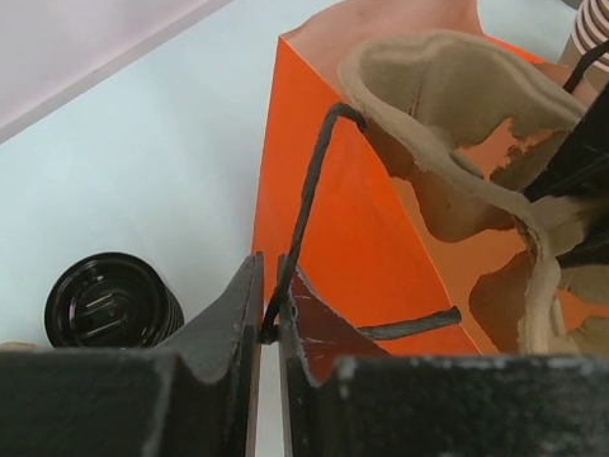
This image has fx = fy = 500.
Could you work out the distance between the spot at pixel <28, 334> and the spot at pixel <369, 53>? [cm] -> 41.3 cm.
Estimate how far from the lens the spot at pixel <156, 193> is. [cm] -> 49.3 cm.
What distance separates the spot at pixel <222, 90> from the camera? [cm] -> 53.4 cm.
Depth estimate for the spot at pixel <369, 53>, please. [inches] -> 8.0 in.
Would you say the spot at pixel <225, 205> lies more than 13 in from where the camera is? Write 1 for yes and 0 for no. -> 1
